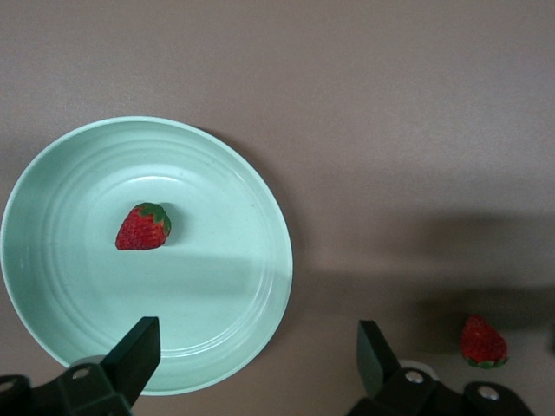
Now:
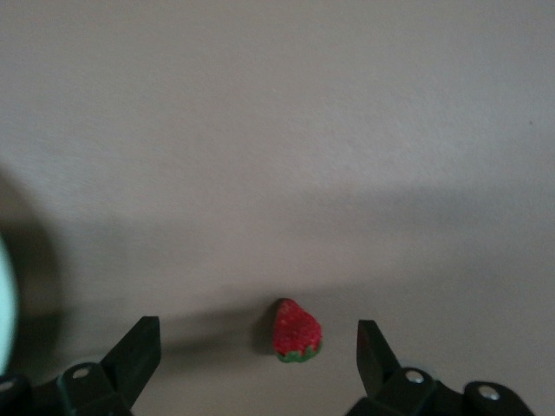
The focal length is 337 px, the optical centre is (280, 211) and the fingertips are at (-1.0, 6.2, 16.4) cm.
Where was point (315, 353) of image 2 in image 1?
[503, 364]
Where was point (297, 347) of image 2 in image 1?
[491, 358]
